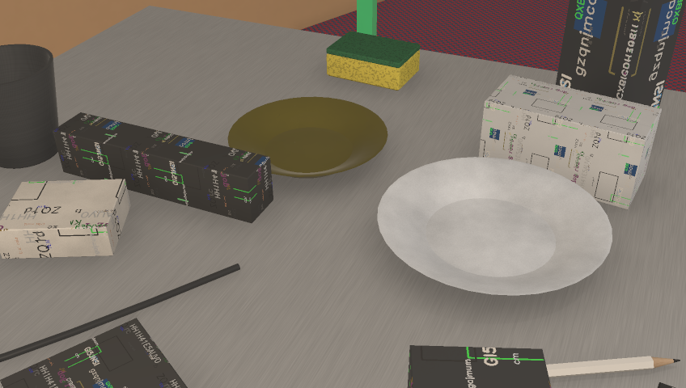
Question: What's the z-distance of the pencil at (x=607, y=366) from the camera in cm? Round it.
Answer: Roughly 47 centimeters

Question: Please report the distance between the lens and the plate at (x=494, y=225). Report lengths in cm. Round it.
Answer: Roughly 60 centimeters

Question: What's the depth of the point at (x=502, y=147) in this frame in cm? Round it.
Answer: Roughly 66 centimeters

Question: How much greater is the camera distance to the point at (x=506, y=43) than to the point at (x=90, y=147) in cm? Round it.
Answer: Roughly 256 centimeters

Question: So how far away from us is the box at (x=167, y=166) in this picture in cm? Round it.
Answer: Roughly 62 centimeters

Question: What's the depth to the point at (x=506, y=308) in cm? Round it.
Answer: Roughly 53 centimeters

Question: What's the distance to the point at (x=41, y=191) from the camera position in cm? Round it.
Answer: Roughly 61 centimeters

